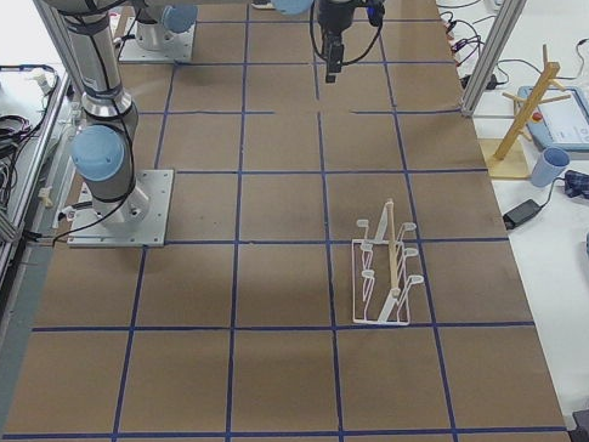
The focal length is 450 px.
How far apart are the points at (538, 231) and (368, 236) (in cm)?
51.6
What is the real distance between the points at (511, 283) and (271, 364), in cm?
62.9
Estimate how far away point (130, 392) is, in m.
0.99
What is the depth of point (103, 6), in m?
0.73
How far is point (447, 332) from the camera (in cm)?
105.1
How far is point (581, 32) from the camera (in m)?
1.75
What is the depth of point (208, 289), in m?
1.11
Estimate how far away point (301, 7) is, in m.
0.71
